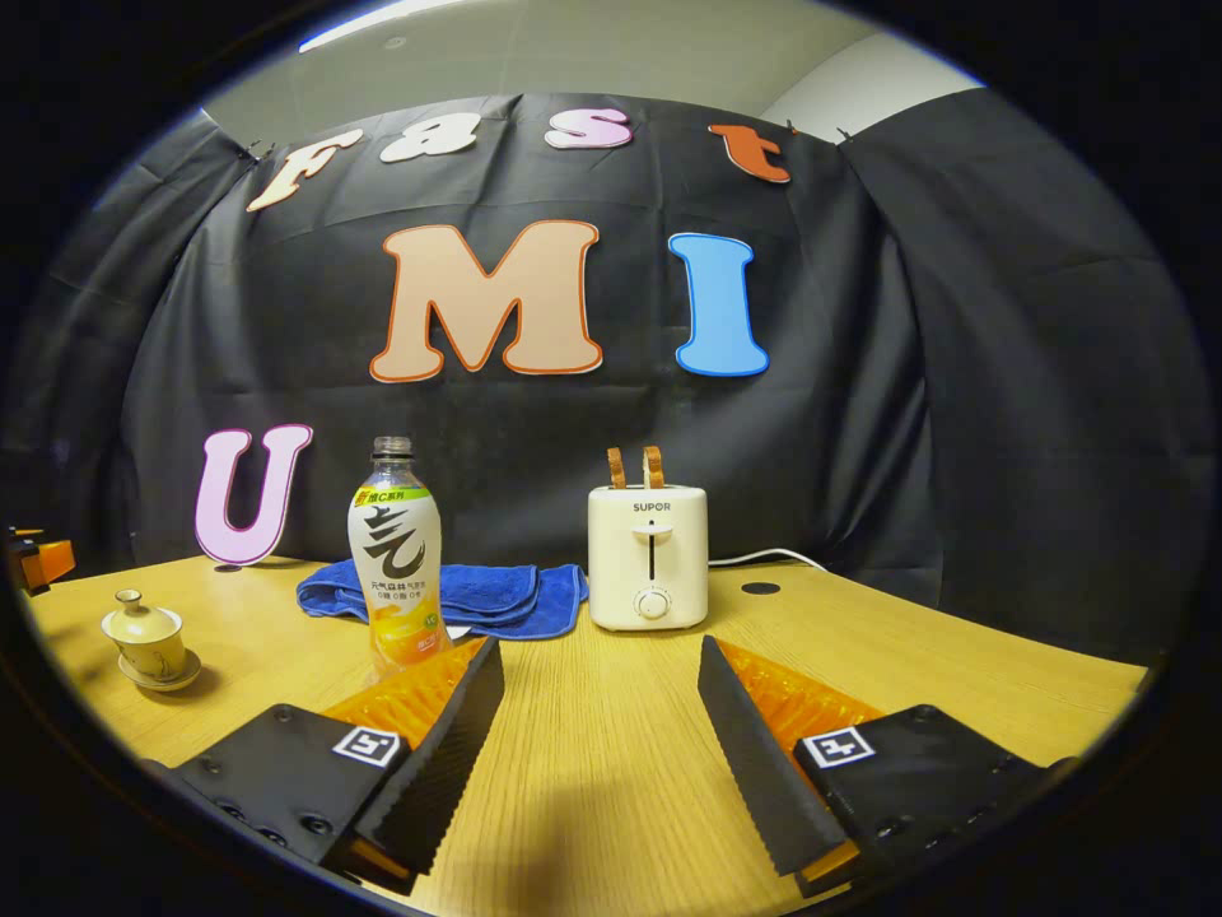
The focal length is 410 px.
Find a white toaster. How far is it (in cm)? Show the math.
Location: (646, 524)
Edge pixels: (588, 557), (708, 557)
Size in pixels = 708 − 588 = 120 px
Physical size ≈ 12.6 cm
Depth = focal length × physical size ÷ size in pixels = 410 × 12.6 ÷ 120 = 43.0 cm
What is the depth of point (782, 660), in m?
0.32
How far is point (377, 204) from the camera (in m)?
0.59
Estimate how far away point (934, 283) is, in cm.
66.9
